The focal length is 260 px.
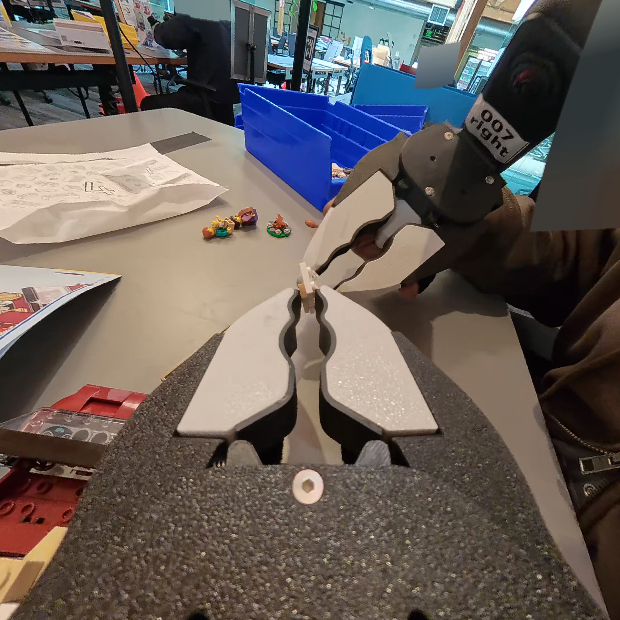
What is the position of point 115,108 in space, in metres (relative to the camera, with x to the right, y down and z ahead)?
(-1.356, -1.400, 1.809)

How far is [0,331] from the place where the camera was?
139 mm

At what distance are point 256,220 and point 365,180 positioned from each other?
0.194 meters

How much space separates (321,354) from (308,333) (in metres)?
0.024

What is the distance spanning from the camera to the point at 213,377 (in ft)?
0.253

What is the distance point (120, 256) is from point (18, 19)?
3.621 metres

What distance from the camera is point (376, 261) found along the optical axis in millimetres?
167

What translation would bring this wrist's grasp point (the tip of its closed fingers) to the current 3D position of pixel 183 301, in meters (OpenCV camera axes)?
(-0.114, 0.002, 0.091)

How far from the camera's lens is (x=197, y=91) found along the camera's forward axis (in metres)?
1.731

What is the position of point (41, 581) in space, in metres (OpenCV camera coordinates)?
(-0.043, 0.044, 0.042)

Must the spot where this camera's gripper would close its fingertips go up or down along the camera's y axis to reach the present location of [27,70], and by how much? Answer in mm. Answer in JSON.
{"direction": "up", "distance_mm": 1097}

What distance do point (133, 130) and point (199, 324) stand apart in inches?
19.53

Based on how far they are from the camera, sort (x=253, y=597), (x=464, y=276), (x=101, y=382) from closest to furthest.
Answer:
(x=253, y=597) → (x=101, y=382) → (x=464, y=276)

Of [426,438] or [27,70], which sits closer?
[426,438]

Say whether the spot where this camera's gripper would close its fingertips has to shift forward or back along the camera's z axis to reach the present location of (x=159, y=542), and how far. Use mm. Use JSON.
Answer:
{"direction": "back", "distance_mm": 101}

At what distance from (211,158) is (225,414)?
525mm

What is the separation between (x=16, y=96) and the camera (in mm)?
1708

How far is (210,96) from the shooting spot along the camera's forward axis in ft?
5.636

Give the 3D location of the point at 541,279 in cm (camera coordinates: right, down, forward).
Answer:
(27.0, -3.5, 30.4)

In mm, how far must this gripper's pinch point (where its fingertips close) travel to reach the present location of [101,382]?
153

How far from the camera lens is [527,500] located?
51 millimetres

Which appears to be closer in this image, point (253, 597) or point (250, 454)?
point (253, 597)

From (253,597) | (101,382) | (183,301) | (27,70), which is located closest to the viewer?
(253,597)

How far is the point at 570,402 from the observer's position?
216 mm

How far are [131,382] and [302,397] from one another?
0.390 feet

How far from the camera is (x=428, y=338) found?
0.263 metres

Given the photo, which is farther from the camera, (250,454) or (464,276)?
(464,276)
